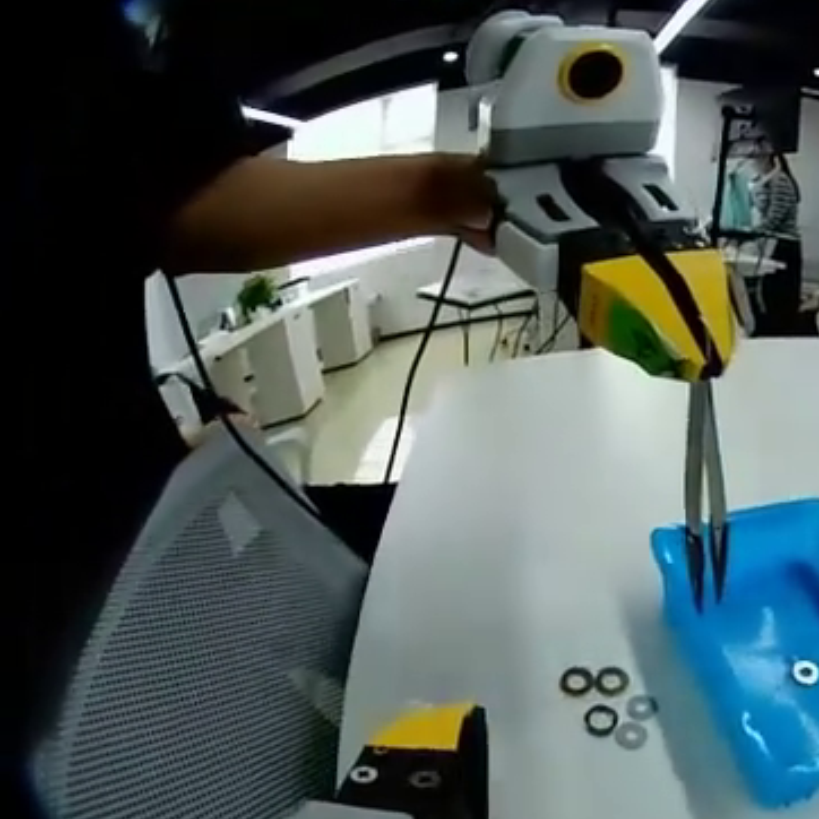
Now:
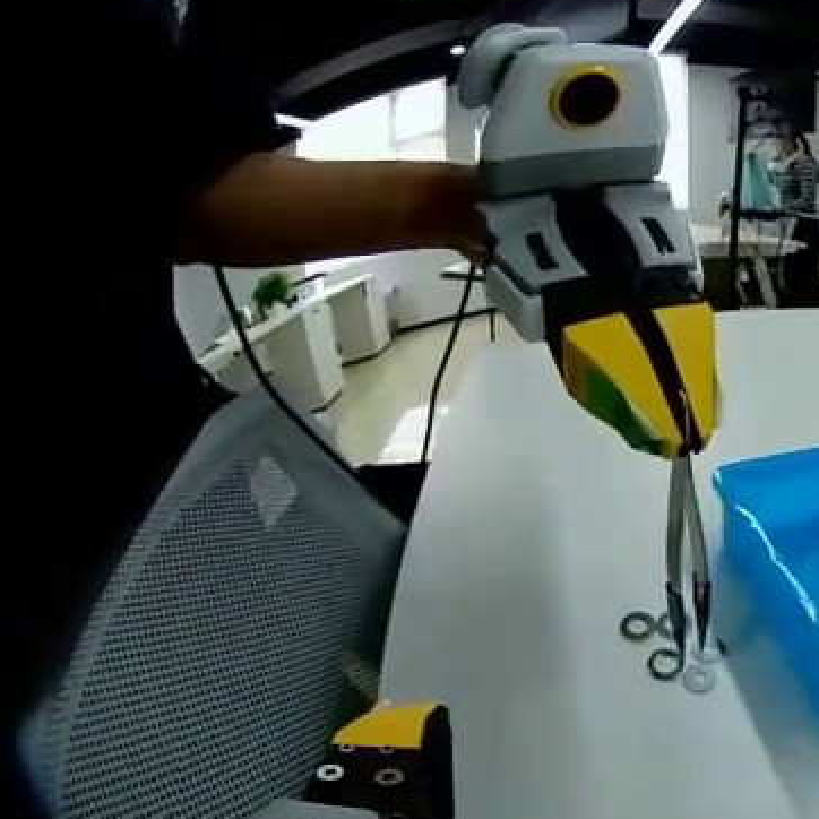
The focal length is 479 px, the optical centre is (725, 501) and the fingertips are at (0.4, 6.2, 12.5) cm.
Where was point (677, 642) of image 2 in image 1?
[612, 698]
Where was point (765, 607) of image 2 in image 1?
[699, 665]
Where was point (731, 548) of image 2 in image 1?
[669, 605]
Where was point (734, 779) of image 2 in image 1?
out of view
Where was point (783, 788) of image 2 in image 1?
out of view
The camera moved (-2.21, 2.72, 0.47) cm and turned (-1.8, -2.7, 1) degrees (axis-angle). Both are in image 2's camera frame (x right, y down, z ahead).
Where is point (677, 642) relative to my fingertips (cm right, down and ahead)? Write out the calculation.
Match in image 1: (612, 698)
Lens distortion: too large to triangulate
Depth ≈ 20.0 cm
Right of the camera ≈ -2.1 cm
Down from the camera ≈ 6.1 cm
From the fingertips = (right, down, depth) - fingertips = (-2.1, 6.1, 20.0) - (0.4, 6.2, 12.5) = (-2.5, -0.1, 7.5) cm
Between the fingers? no
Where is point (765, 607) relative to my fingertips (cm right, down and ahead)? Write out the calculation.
Match in image 1: (699, 665)
Lens distortion: too large to triangulate
Depth ≈ 24.4 cm
Right of the camera = (x - centre x) * depth / focal length = (765 - 725) * 24.4 / 479 = 2.0 cm
Down from the camera = (y - centre y) * depth / focal length = (607 - 501) * 24.4 / 479 = 5.4 cm
From the fingertips = (right, down, depth) - fingertips = (2.0, 5.4, 24.4) - (0.4, 6.2, 12.5) = (1.6, -0.8, 11.9) cm
Between the fingers? no
